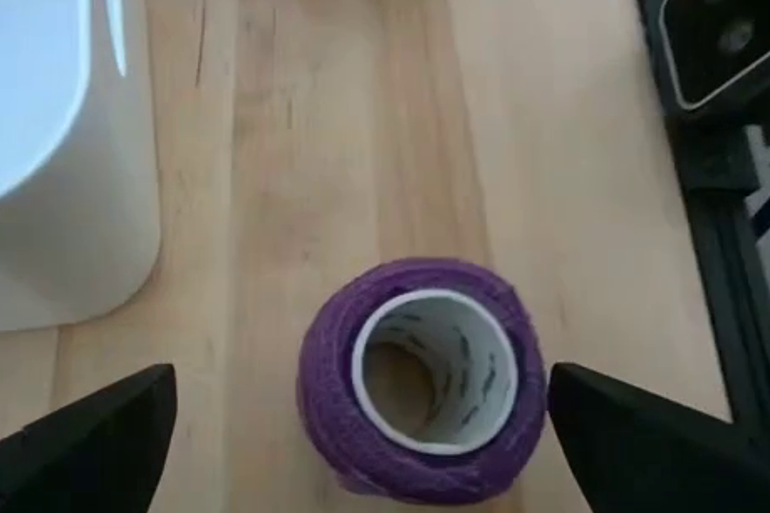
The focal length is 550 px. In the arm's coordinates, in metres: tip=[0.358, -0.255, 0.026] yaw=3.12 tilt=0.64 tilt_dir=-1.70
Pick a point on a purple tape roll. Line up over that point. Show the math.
Purple tape roll: pixel (421, 376)
Going straight down, the gripper lands at: (366, 383)
Offset right in the picture ≈ 0.022 m
Offset up in the picture ≈ 0.006 m
Picture right, in the arm's axes = (cos(yaw), sin(yaw)) = (cos(3.12), sin(3.12)) = (-1.000, 0.022)
Picture up, in the arm's axes = (-sin(yaw), cos(yaw)) = (-0.022, -1.000)
Move = offset right × picture right + offset up × picture up = 0.022 × (-1.000, 0.022) + 0.006 × (-0.022, -1.000) = (-0.022, -0.006) m
Goal = tip + move = (0.358, -0.255) + (-0.022, -0.006) = (0.336, -0.261) m
Distance to move = √((-0.022)² + (-0.006)²) = 0.023 m
Lined up before moving (within 0.02 m)? 0.023 ≥ 0.02, so no
